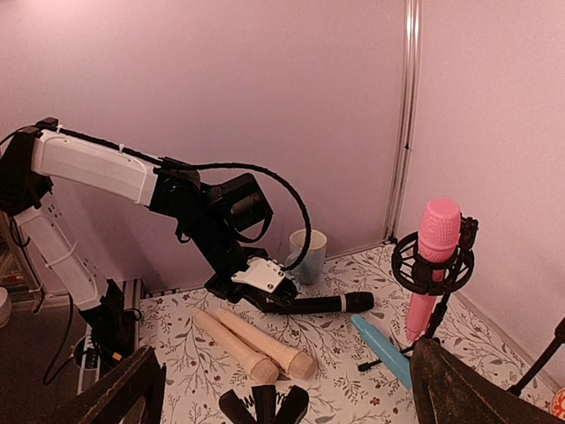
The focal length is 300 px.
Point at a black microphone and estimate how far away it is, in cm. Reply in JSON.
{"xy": [356, 302], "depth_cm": 58.1}
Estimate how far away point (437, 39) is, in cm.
57.6
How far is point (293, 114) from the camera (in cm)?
65.1
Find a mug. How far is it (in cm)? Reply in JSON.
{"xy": [309, 269], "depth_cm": 66.1}
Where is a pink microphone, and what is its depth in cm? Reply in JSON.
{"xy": [438, 233], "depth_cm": 26.7}
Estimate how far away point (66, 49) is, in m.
0.421
